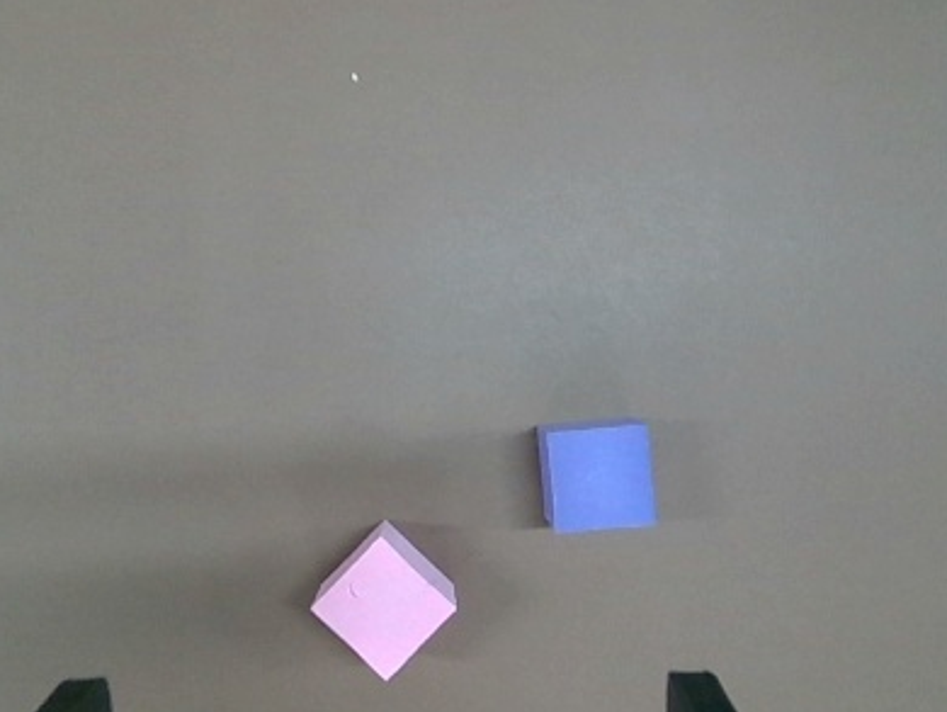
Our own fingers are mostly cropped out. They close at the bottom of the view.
the purple cube horizontal side vs hand: Right.
the loose pink block horizontal offset from tool tip: 2.4 centimeters to the left.
